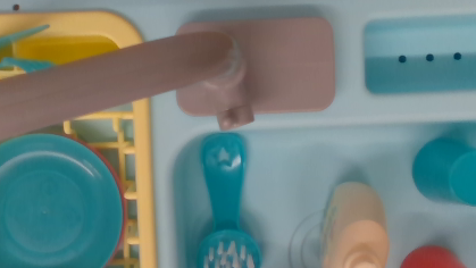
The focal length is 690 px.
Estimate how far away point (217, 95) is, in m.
0.328
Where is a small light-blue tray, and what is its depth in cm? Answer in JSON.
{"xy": [450, 56], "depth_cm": 41.4}
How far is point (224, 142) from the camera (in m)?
0.431
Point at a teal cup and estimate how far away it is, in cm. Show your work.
Pixel: (459, 172)
Endpoints: (454, 201), (464, 145)
Size in the image = √((464 − 454)² + (201 − 145)²) = 57 px
True size ≈ 3.3 cm
Depth = focal length × true size / size in the image = 690 × 3.3 / 57 = 39.9 cm
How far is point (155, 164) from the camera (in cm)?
37.9
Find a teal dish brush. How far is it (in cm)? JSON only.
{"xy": [226, 216], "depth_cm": 43.0}
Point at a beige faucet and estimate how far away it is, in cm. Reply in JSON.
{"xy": [58, 99], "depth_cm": 20.6}
